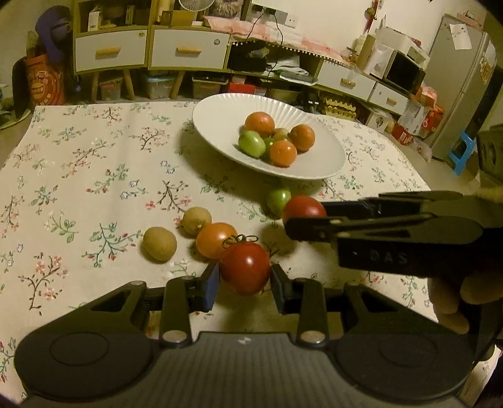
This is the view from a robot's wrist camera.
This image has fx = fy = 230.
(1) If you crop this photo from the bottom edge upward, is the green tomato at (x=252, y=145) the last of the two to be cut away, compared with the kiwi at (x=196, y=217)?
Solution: Yes
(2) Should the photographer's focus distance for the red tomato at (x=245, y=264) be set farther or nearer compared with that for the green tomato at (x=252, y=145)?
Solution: Nearer
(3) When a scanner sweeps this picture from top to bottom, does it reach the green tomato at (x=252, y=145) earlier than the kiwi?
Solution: Yes
